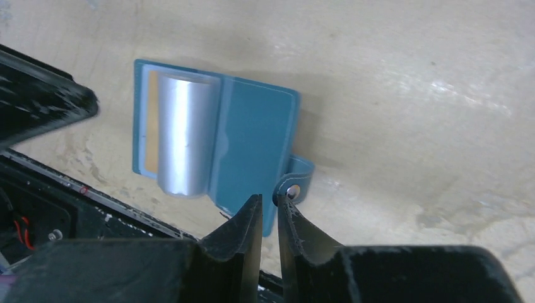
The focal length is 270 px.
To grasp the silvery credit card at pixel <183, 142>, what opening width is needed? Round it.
4 centimetres
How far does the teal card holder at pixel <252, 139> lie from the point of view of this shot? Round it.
20 centimetres
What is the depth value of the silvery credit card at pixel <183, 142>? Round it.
21 centimetres
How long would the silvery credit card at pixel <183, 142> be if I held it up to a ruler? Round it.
9 centimetres
